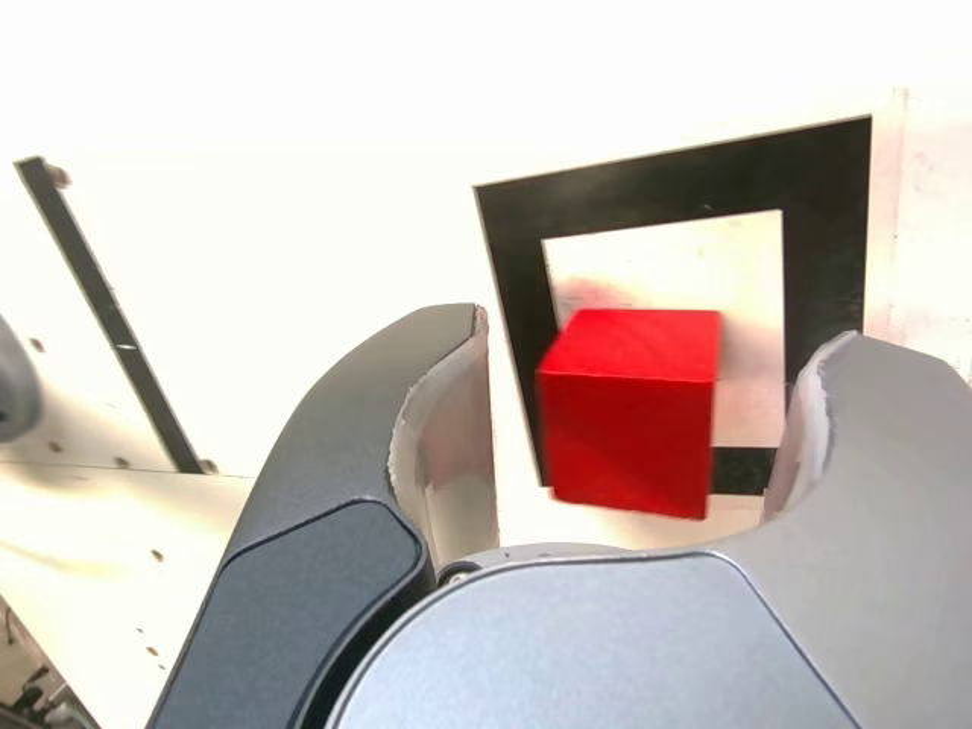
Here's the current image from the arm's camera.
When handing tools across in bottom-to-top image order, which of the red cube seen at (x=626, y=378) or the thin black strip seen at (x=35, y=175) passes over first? The red cube.
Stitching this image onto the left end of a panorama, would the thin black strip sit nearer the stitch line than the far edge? No.
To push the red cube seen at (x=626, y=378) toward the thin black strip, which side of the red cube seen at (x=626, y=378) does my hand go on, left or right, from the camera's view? Right.
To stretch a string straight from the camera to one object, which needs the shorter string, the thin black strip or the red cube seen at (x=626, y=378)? The red cube.
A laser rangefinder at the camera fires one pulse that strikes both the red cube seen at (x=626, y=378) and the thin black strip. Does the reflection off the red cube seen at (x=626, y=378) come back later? No.
